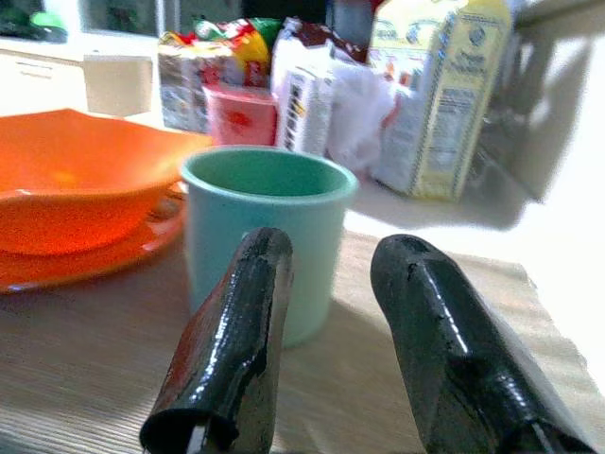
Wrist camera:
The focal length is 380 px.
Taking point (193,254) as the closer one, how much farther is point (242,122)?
22.9 cm
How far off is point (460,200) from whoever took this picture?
41.4 cm
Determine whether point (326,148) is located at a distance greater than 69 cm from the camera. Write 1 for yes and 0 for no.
0
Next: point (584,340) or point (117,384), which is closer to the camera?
point (117,384)
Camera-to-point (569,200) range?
29.2 cm
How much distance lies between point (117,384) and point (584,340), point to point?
23.7 cm
